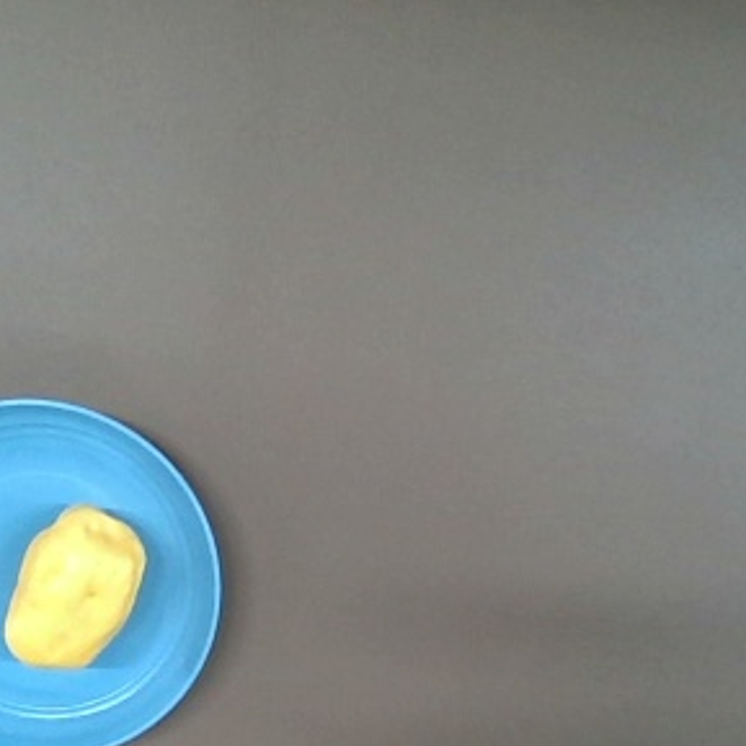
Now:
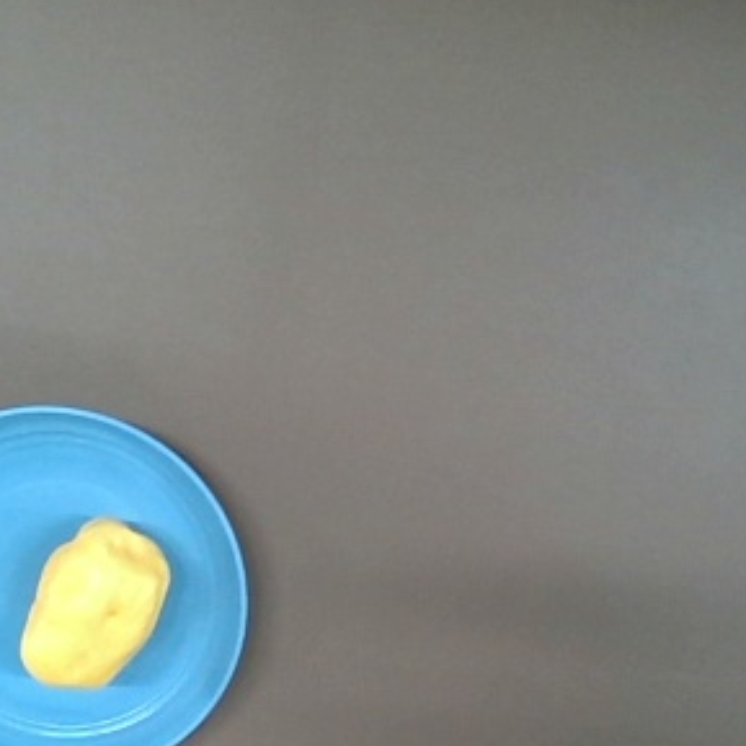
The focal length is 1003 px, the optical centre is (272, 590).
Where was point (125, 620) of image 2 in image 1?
[103, 601]
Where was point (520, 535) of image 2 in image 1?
[481, 514]
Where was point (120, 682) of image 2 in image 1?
[100, 663]
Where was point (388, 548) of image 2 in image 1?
[355, 529]
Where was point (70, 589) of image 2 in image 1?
[50, 572]
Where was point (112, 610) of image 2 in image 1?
[90, 592]
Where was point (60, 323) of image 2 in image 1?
[37, 321]
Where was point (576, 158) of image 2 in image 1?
[523, 154]
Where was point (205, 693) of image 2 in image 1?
[183, 672]
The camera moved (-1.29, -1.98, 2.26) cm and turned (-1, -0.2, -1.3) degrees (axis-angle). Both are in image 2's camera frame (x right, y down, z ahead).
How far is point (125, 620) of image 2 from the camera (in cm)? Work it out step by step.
Same point in image 1: (103, 601)
Lens distortion: small
Corrected for the turn = (103, 601) rotated by (1, 0.2, 1.3) degrees = (107, 580)
Parallax in y = 580 - 620 = -40 px
Pixels from centre = 580 - 590 = -10 px
Depth = (focal length * move down - pixels from centre * move ahead) / parallax = (1003 * (-1.98) - (-10) * 2.26) / (-40) = (-1985.94 - (-22.6)) / (-40) = -1963.34 / (-40) = 49.1 cm
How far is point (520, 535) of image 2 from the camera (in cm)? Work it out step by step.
Same point in image 1: (481, 514)
Lens distortion: small
Corrected for the turn = (481, 514) rotated by (1, 0.2, 1.3) degrees = (487, 501)
Parallax in y = 501 - 535 = -34 px
Pixels from centre = 501 - 590 = -89 px
Depth = (focal length * move down - pixels from centre * move ahead) / parallax = (1003 * (-1.98) - (-89) * 2.26) / (-34) = (-1985.94 - (-201.14)) / (-34) = -1784.8 / (-34) = 52.5 cm
